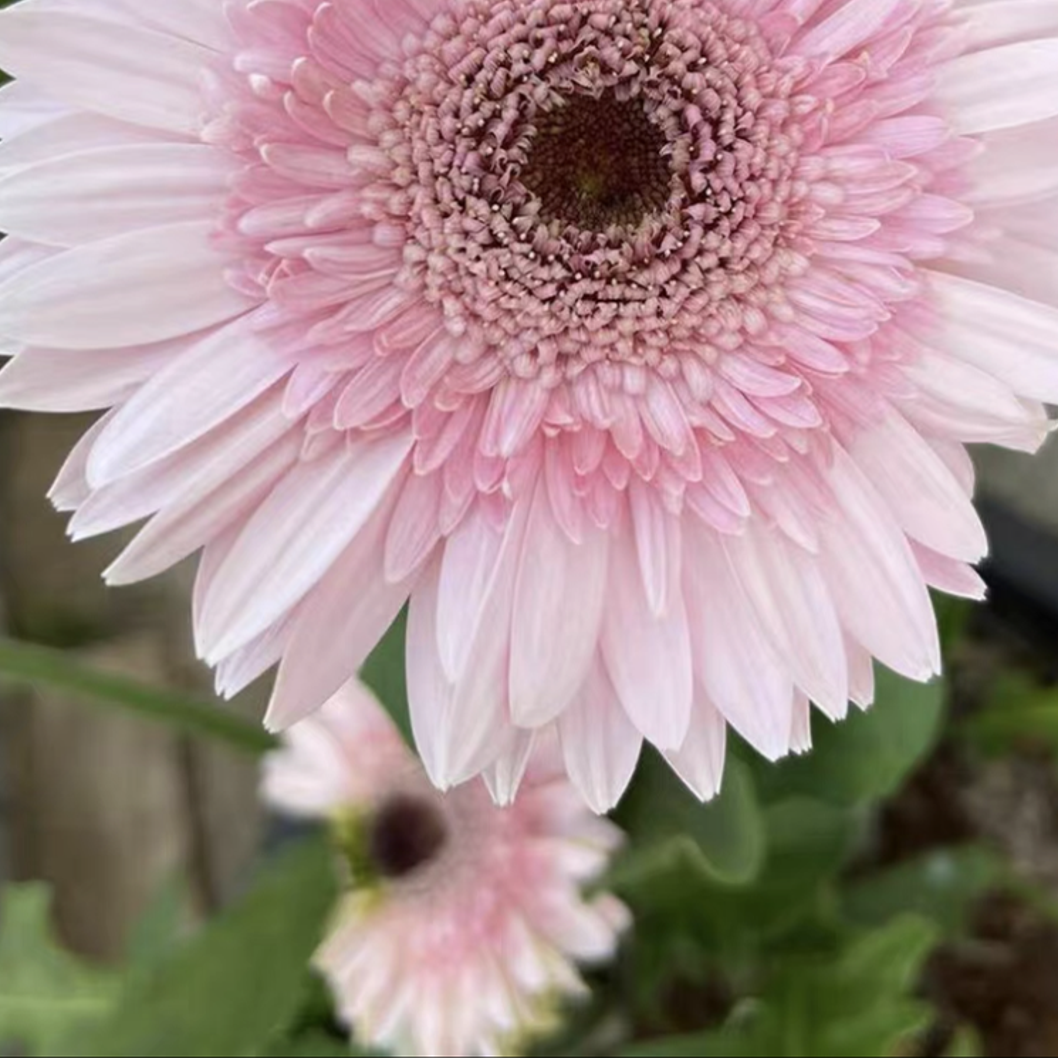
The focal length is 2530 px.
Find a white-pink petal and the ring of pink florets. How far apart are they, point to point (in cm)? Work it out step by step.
White-pink petal: at (120, 291), depth ≈ 23.2 cm
Ring of pink florets: at (503, 181), depth ≈ 26.0 cm
Gap in the image plane ≈ 3.5 cm
Depth gap = 26.0 - 23.2 = 2.8 cm
Total distance = √(gap in the image plane² + depth gap²) = √(3.5² + 2.8²) = 4.5 cm
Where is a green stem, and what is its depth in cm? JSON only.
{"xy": [64, 678], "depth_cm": 28.6}
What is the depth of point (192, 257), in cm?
23.6
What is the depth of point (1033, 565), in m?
0.357
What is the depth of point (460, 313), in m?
0.249
